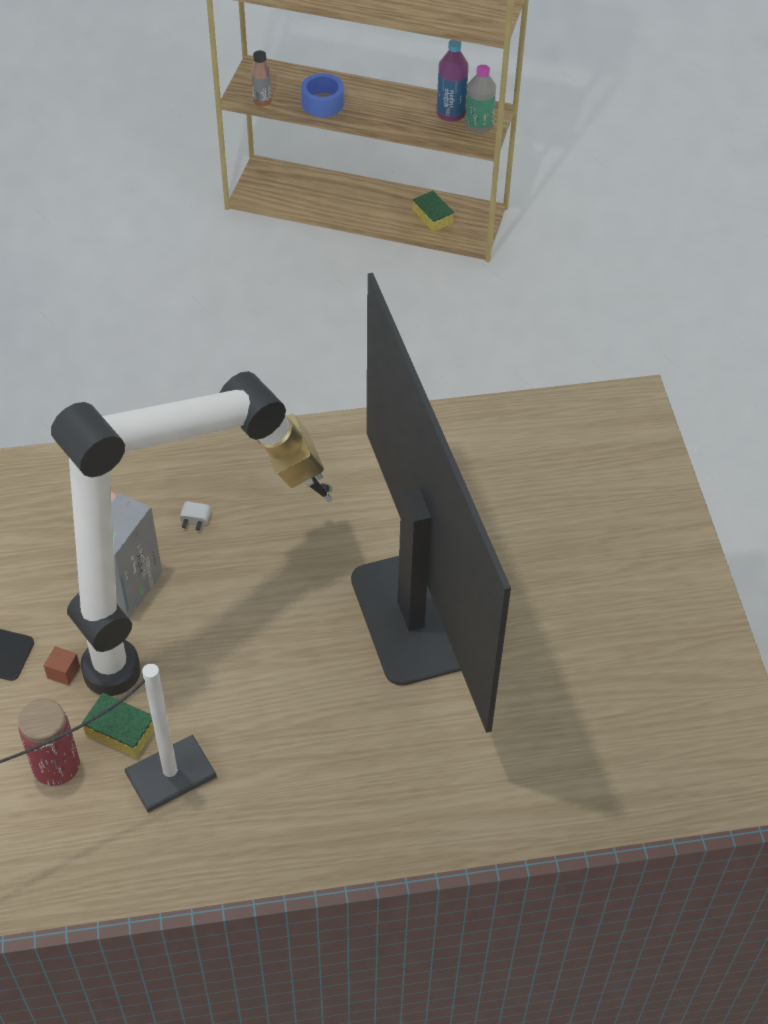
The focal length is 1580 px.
the cube located at [61, 665] distance from the point at [113, 648] (m):
0.1
camera depth of the point at [27, 578] (m):
2.4
depth at the jar located at [55, 755] (m):
2.1
measured depth of the point at [456, 444] (m):
2.6
depth to the charger located at [195, 514] (m):
2.5
range to the monitor located at [428, 537] (m):
2.2
camera-to-point at [373, 330] distance (m):
2.2
viewer distance to the cube located at [61, 665] (m):
2.3
